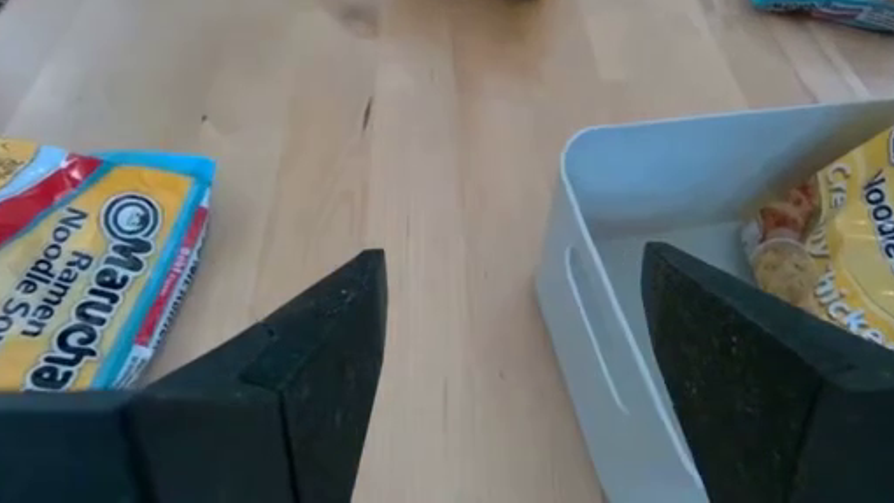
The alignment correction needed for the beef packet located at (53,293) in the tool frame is 16 centimetres left and 6 centimetres down.
